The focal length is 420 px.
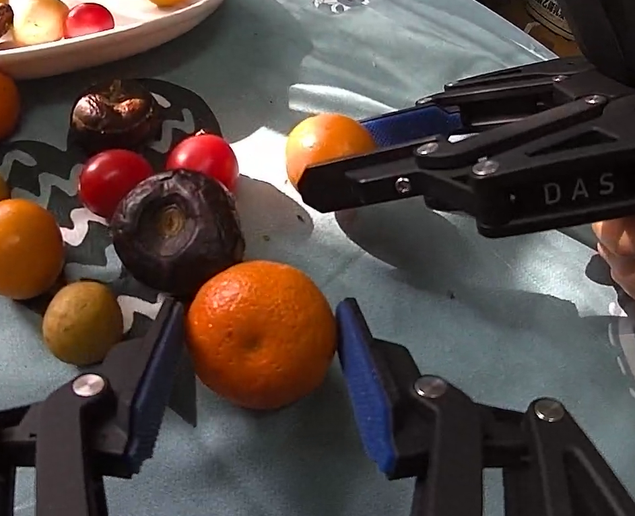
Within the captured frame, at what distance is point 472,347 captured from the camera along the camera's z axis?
0.531ft

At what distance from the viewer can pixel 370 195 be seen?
13.3cm

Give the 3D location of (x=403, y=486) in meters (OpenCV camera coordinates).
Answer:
(0.032, 0.079, 0.126)

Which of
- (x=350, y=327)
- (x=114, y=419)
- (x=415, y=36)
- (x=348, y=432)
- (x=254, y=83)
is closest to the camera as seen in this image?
(x=114, y=419)

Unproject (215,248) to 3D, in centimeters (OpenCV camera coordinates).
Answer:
(-3.2, -0.3, 12.7)

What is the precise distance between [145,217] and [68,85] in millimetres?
127

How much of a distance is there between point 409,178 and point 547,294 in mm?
113

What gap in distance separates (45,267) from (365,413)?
11.0cm

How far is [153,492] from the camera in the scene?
0.107 meters

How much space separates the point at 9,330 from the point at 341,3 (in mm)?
323

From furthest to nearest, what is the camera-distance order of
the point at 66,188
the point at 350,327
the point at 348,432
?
1. the point at 66,188
2. the point at 348,432
3. the point at 350,327

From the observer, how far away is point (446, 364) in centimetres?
15.6

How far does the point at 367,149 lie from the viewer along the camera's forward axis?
0.153 metres

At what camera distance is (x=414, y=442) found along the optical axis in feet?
0.240

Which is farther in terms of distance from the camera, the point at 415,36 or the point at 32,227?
the point at 415,36

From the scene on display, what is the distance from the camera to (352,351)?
10.7cm

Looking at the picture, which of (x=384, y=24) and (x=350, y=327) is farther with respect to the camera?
(x=384, y=24)

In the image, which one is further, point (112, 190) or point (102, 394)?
point (112, 190)

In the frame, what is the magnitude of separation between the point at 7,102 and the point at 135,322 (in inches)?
4.87

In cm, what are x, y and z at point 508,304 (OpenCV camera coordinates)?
(8.8, 2.3, 17.7)

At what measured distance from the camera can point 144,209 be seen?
5.04 inches

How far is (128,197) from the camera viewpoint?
5.14 inches

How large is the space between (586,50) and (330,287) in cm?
14.3
